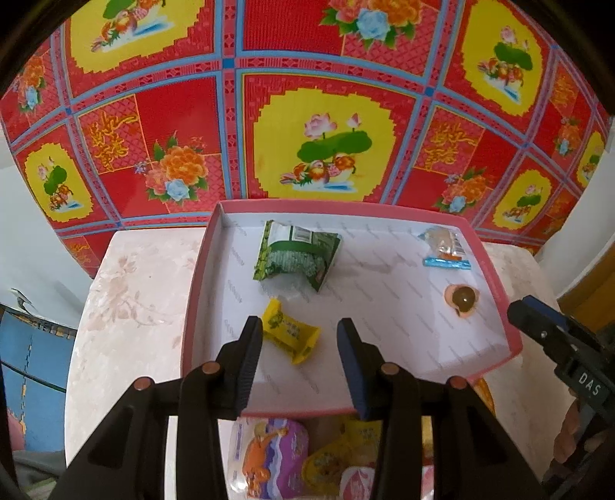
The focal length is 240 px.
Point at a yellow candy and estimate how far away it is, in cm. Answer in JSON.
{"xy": [290, 331], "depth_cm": 15.1}
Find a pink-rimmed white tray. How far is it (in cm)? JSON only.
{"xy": [200, 269], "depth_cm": 16.5}
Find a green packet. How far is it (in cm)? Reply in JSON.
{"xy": [298, 255], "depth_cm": 17.4}
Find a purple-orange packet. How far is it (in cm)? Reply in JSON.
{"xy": [268, 450], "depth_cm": 10.6}
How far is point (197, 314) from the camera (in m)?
0.152
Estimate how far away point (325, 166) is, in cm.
18.8
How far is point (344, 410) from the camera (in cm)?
11.4
